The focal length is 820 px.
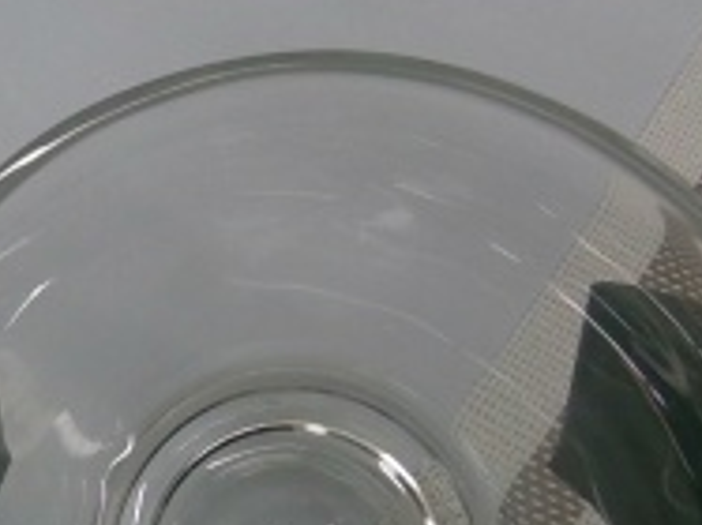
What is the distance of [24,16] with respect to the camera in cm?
18.7

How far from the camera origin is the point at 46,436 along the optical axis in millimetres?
129

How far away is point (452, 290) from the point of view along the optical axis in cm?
15.3

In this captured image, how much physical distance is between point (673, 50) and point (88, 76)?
13.0cm

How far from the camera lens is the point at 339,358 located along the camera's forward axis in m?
0.147

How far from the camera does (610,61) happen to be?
7.52 inches

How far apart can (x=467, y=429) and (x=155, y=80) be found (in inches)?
4.03

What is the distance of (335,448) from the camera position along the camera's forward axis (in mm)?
137

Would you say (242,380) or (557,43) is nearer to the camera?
(242,380)

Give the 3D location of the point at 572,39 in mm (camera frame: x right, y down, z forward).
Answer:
(48, -50, 193)

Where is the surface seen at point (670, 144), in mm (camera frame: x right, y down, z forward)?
(65, -24, 182)

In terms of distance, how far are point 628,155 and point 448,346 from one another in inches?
2.40

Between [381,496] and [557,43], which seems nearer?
[381,496]

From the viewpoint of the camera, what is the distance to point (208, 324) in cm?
14.6

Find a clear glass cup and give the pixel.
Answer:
[362, 410]

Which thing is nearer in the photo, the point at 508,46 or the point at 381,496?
the point at 381,496

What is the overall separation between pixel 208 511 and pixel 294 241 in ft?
0.171

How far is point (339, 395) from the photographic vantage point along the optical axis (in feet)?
0.470
